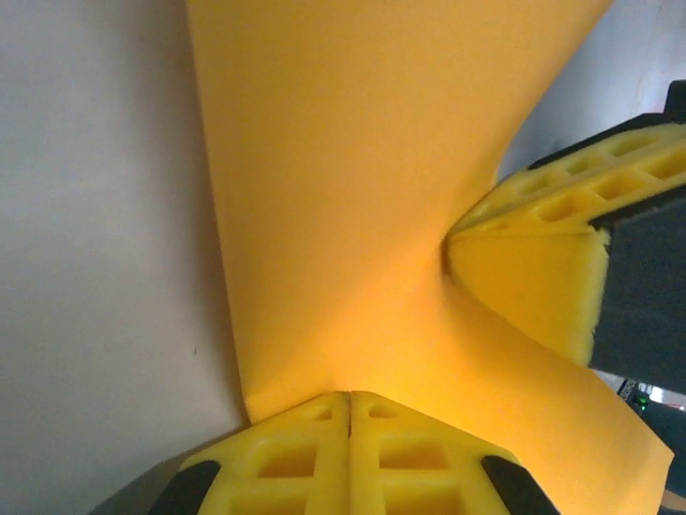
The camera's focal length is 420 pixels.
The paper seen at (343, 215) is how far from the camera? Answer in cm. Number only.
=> 8.4
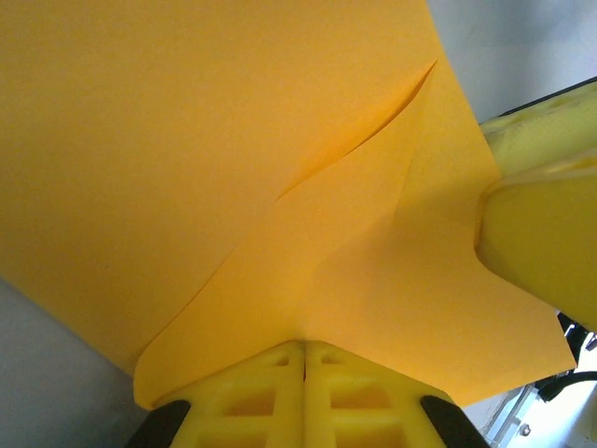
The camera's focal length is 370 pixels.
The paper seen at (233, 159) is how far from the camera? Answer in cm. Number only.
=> 6.5
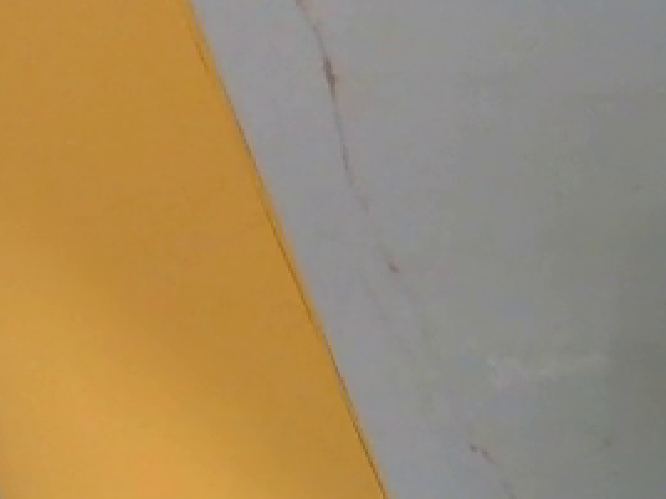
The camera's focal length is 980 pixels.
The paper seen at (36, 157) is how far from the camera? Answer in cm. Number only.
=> 14.7
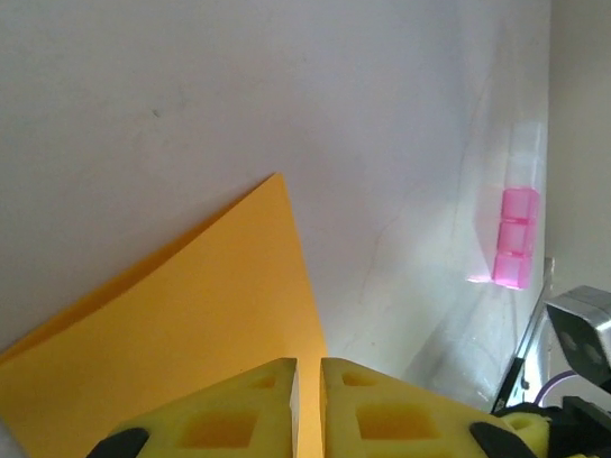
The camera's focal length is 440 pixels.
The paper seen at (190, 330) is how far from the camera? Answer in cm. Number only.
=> 12.6
